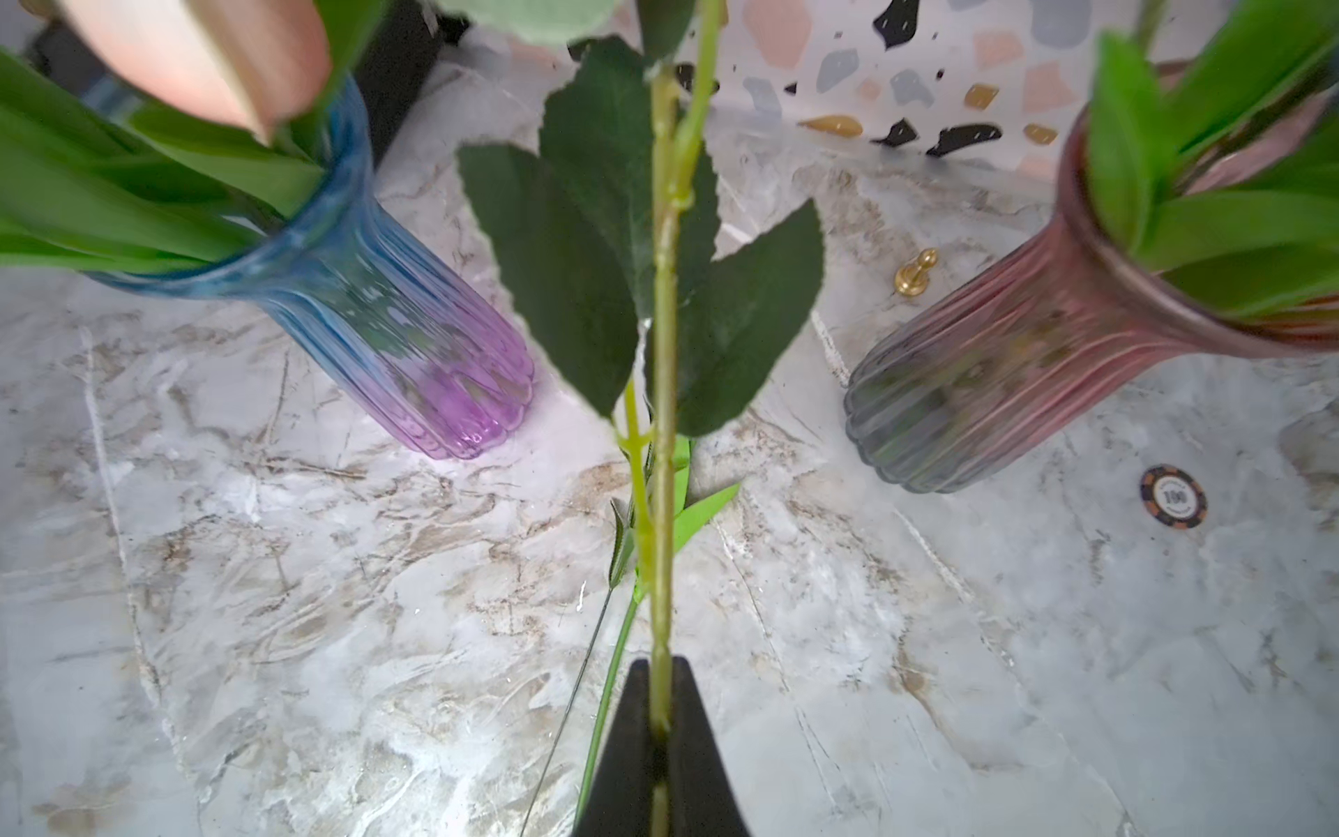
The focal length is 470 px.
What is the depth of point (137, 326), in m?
0.385
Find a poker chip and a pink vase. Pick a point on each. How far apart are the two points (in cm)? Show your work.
Poker chip: pixel (1174, 496), depth: about 32.2 cm
Pink vase: pixel (1015, 363), depth: about 20.0 cm
Offset in the image plane: about 21.4 cm
Depth offset = 32.2 - 20.0 = 12.2 cm
Total distance = sqrt(offset in the image plane^2 + depth offset^2) = sqrt(21.4^2 + 12.2^2) = 24.6 cm
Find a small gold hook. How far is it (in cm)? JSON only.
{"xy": [914, 274], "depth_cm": 36.3}
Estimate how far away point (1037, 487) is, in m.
0.327
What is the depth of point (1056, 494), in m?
0.325
